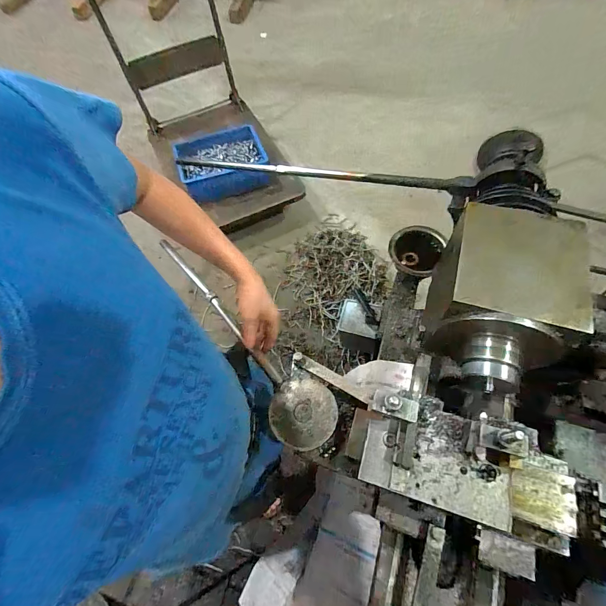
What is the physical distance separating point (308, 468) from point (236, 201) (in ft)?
4.188

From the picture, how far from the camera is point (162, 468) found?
0.273 m

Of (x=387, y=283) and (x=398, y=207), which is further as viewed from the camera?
(x=398, y=207)

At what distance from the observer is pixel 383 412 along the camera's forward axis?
410 mm

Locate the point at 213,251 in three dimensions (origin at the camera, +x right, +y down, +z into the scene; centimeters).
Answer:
(-13.4, -7.7, 49.1)

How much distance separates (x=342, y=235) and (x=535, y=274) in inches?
49.21

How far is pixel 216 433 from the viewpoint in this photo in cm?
34.4

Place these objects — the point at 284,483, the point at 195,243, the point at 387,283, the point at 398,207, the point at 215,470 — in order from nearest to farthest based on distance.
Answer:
1. the point at 215,470
2. the point at 195,243
3. the point at 284,483
4. the point at 387,283
5. the point at 398,207

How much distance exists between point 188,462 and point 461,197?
23.90 inches

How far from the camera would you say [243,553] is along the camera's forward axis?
113.0 centimetres

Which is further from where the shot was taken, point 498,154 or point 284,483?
point 284,483

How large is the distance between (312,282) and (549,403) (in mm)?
1109

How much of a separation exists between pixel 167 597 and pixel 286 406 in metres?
1.040

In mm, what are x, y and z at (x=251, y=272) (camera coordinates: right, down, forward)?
(-79, -47, 510)

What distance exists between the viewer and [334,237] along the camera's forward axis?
64.57 inches

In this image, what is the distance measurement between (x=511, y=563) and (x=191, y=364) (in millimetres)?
458

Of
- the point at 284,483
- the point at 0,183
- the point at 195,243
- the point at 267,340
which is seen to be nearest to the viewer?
the point at 0,183

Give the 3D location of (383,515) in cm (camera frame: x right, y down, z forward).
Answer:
(10.8, 28.3, 44.1)

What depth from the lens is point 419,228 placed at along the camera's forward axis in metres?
0.779

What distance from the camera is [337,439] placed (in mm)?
484

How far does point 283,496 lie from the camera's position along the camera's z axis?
117.3 centimetres

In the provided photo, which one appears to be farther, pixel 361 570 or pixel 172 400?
pixel 361 570

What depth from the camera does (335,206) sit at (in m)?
2.003
